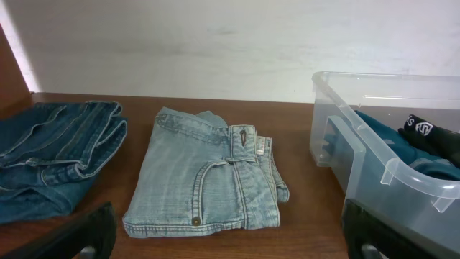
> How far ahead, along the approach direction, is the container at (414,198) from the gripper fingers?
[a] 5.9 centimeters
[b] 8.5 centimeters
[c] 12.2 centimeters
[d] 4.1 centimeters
b
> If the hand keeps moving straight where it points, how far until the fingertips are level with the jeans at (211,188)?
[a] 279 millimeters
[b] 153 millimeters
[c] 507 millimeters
b
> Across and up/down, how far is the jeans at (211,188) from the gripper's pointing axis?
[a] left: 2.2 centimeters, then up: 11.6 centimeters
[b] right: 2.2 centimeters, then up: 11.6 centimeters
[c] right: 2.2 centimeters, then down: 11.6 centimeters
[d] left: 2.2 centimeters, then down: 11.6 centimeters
d
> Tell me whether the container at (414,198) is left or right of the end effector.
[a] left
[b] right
b
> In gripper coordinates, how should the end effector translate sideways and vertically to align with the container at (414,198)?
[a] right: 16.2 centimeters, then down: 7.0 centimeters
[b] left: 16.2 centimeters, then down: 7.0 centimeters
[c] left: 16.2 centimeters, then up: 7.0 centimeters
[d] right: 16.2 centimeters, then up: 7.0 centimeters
a
